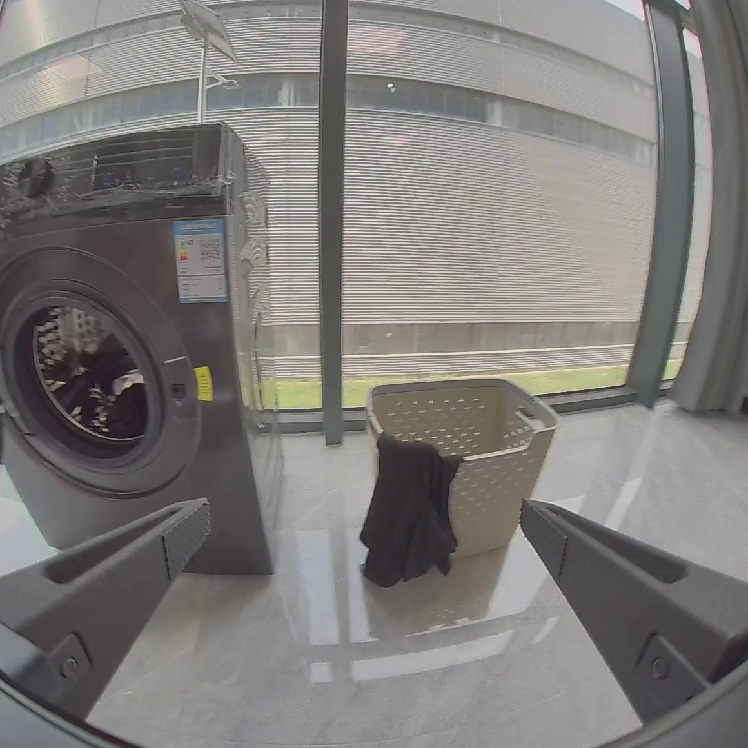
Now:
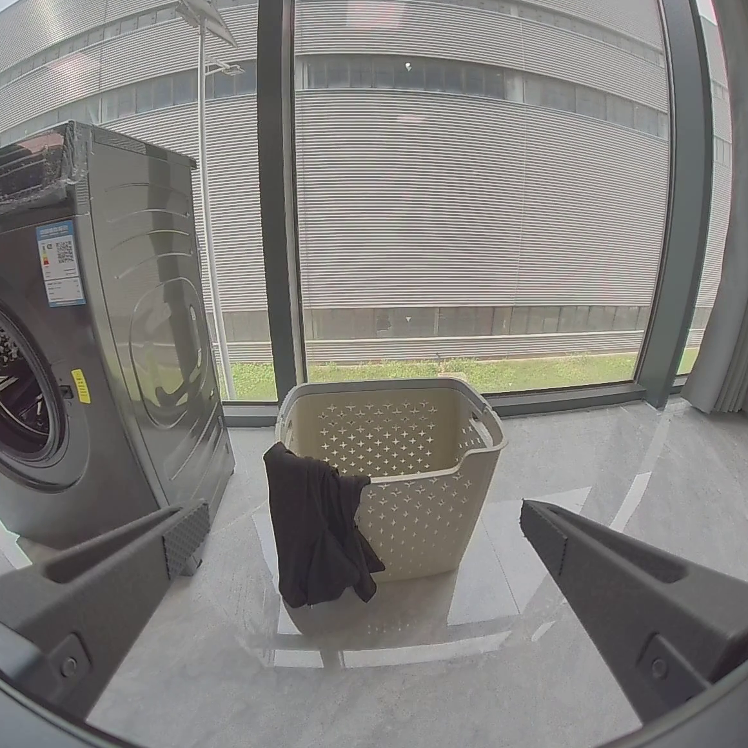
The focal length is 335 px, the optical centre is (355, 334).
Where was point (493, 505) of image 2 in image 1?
hidden
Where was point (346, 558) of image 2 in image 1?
[444, 532]
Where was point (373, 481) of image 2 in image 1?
[465, 459]
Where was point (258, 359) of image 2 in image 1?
[297, 367]
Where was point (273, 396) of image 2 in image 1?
[314, 403]
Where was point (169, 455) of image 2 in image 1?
[261, 457]
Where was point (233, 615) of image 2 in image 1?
[320, 607]
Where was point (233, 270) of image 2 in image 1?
[280, 281]
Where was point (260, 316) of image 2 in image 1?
[303, 326]
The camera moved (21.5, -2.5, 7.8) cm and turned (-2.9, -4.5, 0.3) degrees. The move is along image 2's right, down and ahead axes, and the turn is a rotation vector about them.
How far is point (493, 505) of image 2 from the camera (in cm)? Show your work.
Match in image 1: hidden, so can't triangulate
Depth by eye ~ 77.4 cm
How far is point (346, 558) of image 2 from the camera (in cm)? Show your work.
Match in image 1: (444, 532)
Lens distortion: too large to triangulate
Depth by eye ~ 46.7 cm
